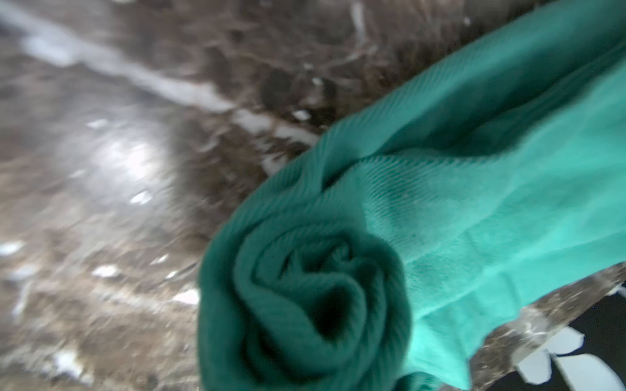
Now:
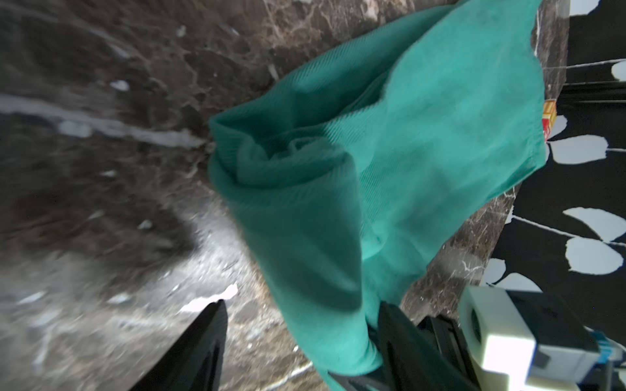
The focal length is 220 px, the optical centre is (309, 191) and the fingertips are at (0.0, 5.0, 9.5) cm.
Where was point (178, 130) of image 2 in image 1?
[197, 81]
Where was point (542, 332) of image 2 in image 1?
out of view
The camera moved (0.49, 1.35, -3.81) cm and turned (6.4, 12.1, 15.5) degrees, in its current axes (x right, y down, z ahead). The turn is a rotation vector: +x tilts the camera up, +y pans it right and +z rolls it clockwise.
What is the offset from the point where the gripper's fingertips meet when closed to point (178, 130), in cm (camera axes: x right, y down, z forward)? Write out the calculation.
Match in image 1: (197, 81)
Lens distortion: small
With the camera's turn undone = (197, 81) rotated by (-6.4, -12.1, -15.5) degrees = (111, 139)
Shift in x = 111 - 178 = -67 px
Pixels from centre = 111 - 309 = -198 px
Depth = (focal length * move right - pixels from centre * move ahead) / shift = (220 * 0.49 - (-198) * (-3.81)) / (-67) = (107.8 - 754.38) / (-67) = -646.58 / (-67) = 9.7 cm
Right of the camera ≈ -5.7 cm
Down from the camera ≈ -2.5 cm
Offset = (right, down, depth) - fingertips = (-5.7, -2.5, 9.7) - (0.0, 5.0, 9.5) = (-5.7, -7.5, 0.2) cm
If I closed now, would that point be between the fingertips? no
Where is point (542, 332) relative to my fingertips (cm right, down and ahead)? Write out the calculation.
Match in image 1: out of view, so can't triangulate
Depth by eye ≈ 9.9 cm
Right of the camera ≈ 10.6 cm
Down from the camera ≈ 6.0 cm
Offset = (right, down, depth) - fingertips = (10.6, 6.0, 9.9) - (0.0, 5.0, 9.5) = (10.6, 1.0, 0.4) cm
If I closed now, would that point be between the fingertips? no
